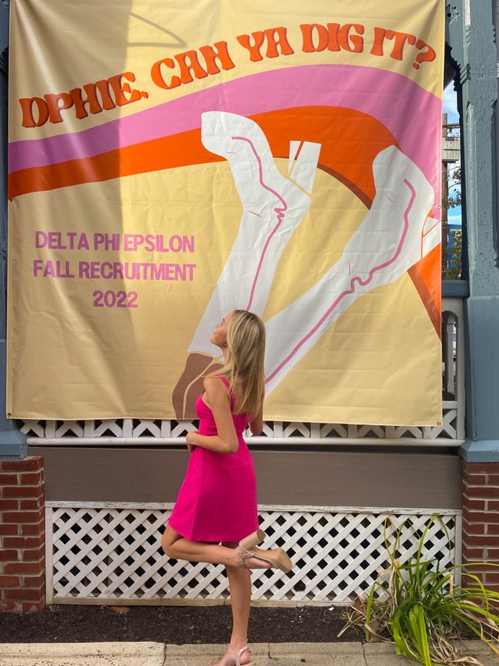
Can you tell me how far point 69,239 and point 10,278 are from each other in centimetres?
43

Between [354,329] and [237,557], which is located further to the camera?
[354,329]

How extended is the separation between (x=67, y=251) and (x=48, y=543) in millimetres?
1837

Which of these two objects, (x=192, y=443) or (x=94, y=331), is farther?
(x=94, y=331)

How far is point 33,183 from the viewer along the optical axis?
3676 millimetres

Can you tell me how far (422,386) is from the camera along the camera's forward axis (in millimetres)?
3668

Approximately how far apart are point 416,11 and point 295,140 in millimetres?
1057

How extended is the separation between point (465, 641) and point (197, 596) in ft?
5.27

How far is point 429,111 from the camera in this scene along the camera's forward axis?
3680mm

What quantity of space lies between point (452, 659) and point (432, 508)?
89cm

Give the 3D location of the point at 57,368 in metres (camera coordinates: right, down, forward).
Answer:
(-1.16, 0.22, 3.71)

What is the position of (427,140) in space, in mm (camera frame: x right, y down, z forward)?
(1065, -1154, 3674)

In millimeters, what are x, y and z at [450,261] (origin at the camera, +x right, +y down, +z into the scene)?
(7332, -2616, 22351)

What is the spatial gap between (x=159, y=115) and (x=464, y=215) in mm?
1993

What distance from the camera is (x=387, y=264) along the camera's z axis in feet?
12.1

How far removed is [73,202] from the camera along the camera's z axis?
3680 millimetres

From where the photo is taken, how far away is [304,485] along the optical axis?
3860 millimetres

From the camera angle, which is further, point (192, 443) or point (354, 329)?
point (354, 329)

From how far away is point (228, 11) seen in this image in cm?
364

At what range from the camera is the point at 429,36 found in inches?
145

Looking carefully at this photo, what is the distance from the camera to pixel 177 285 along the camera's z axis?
367cm
